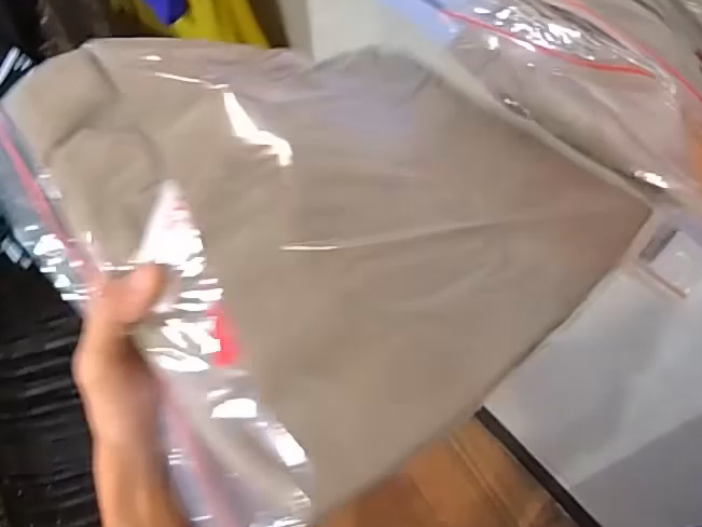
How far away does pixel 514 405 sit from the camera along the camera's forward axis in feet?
4.544

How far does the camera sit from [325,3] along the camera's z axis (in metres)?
1.273

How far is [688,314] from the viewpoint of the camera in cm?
94.1

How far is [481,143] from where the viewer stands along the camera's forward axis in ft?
1.402

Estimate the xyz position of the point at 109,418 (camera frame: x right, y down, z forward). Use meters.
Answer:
(-0.116, 0.077, 0.301)

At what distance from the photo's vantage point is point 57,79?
32.2 centimetres

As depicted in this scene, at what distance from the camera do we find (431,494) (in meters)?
1.490

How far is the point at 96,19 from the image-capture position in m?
2.087

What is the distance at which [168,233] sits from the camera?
29.1 cm

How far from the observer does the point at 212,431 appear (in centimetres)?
27.8
